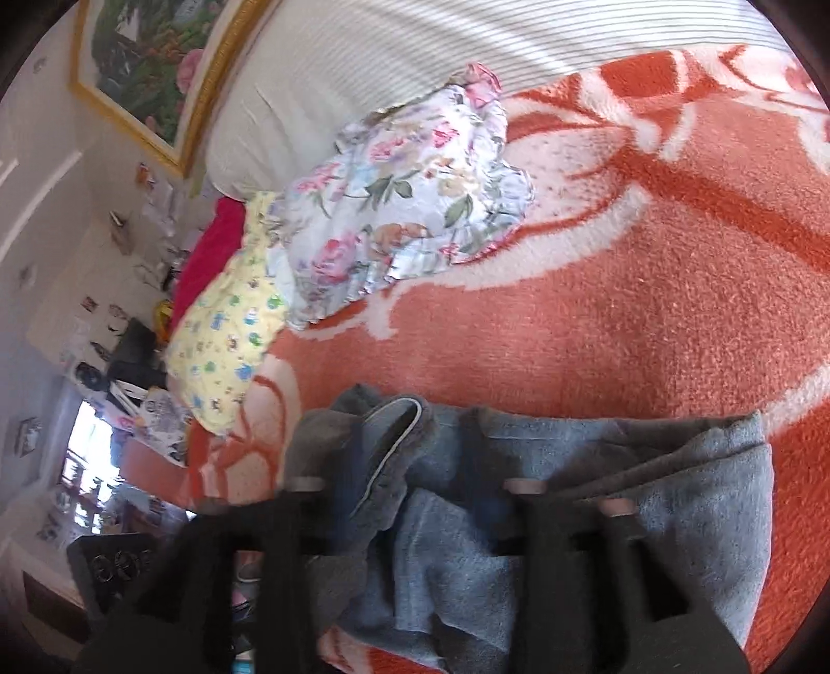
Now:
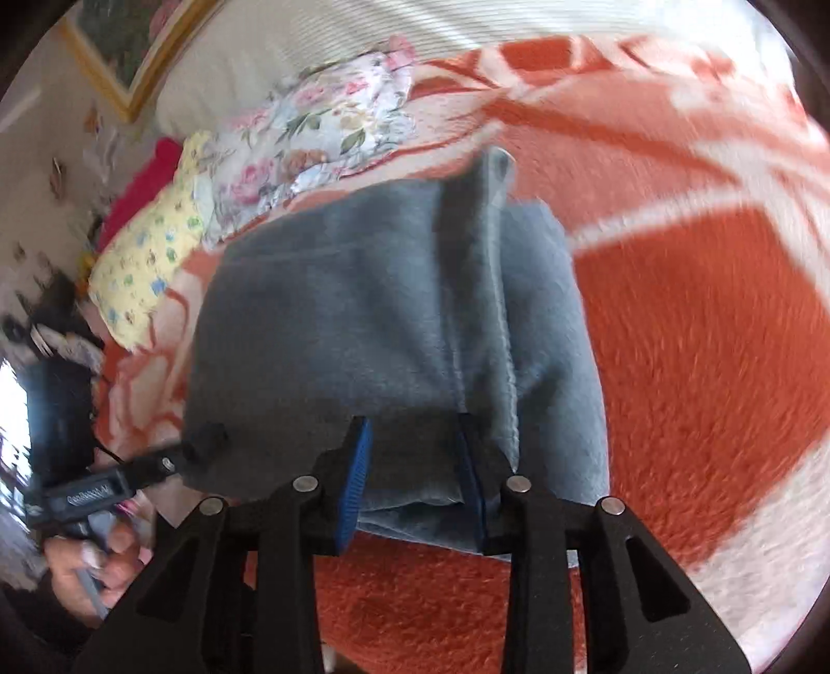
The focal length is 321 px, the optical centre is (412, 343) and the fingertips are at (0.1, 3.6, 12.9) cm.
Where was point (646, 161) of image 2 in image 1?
[822, 282]
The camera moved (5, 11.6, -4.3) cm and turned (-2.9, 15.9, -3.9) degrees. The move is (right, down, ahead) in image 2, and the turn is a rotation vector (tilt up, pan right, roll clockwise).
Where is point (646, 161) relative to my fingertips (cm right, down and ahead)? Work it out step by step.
Match in image 1: (822, 282)
Lens distortion: too large to triangulate
Estimated depth ≈ 16.9 cm
Right of the camera ≈ 18.4 cm
Down from the camera ≈ -14.3 cm
Offset = (right, down, depth) − fingertips = (18.4, -14.3, 16.9) − (0.1, 3.6, 12.9) = (18.3, -17.9, 4.0) cm
Is that point where the fingertips would close? no
